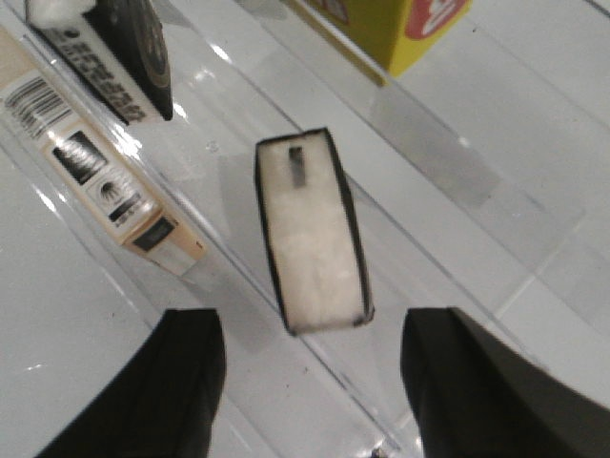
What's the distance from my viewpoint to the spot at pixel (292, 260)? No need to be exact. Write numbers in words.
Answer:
thirteen centimetres
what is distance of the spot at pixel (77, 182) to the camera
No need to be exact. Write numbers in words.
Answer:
twenty centimetres
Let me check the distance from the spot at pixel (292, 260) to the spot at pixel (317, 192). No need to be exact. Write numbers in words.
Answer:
two centimetres
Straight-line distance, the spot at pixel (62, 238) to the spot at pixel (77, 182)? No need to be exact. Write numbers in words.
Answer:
ten centimetres
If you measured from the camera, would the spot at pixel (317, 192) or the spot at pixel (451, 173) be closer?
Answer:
the spot at pixel (317, 192)
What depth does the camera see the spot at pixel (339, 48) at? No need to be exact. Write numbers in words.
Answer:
thirty-two centimetres
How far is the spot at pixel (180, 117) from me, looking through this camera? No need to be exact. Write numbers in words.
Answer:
thirty centimetres
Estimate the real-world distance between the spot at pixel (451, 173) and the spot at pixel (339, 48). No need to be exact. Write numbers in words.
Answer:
eleven centimetres
